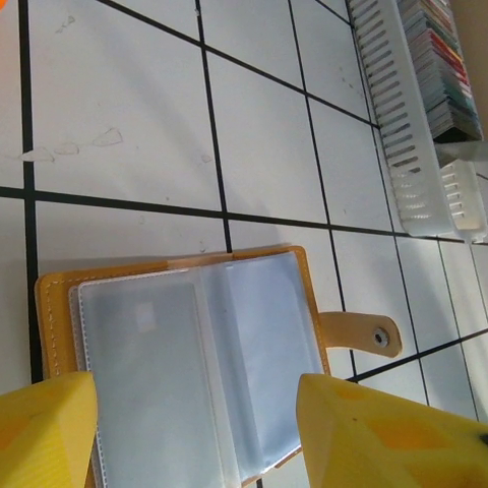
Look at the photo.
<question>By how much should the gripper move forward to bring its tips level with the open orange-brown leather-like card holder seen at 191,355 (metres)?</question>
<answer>0.059 m</answer>
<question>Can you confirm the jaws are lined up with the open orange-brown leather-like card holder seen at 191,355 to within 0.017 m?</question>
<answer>No</answer>
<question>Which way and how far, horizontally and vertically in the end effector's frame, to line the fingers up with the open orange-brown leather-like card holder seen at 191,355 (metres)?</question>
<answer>Left 0.001 m, down 0.041 m</answer>
